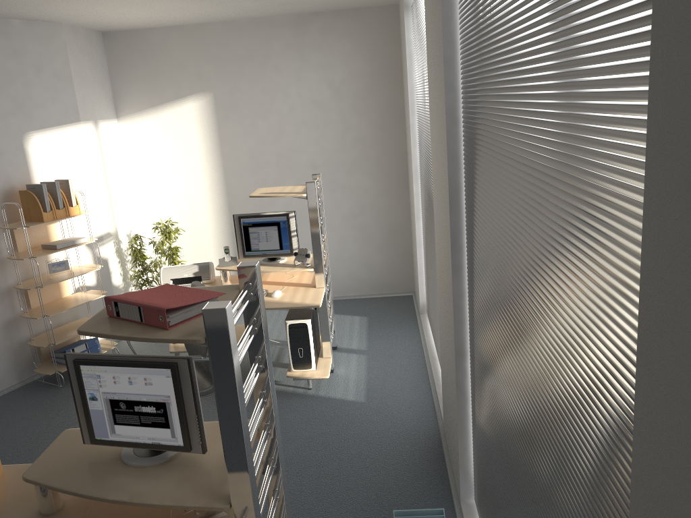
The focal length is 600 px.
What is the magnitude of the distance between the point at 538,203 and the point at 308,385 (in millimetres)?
3433

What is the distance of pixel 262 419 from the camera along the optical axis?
7.81 ft

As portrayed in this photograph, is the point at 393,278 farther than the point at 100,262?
Yes

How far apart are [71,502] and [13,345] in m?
3.29

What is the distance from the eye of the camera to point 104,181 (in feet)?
19.3

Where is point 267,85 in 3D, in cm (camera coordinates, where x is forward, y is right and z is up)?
(611, -80, 177)

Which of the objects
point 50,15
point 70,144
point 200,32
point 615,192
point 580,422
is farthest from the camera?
point 200,32

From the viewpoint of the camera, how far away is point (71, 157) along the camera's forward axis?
543cm

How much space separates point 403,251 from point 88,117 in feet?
11.2

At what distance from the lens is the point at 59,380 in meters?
5.16

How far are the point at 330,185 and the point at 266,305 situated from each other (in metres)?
2.31

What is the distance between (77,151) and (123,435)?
400cm

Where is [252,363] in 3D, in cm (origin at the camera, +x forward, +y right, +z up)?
(232, -36, -41)

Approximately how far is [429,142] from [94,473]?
3045mm

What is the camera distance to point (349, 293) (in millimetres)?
6649

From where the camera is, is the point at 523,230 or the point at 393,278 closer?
the point at 523,230

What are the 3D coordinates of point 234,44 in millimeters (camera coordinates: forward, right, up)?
(6019, -1116, 2162)

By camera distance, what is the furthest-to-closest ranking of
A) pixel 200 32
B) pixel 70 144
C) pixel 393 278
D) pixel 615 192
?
pixel 393 278
pixel 200 32
pixel 70 144
pixel 615 192

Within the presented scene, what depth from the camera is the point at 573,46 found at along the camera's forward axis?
1.14 metres

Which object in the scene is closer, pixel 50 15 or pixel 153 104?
pixel 50 15

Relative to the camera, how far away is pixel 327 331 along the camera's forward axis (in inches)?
188

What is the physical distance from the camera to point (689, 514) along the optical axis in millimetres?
645

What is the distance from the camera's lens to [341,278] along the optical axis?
260 inches
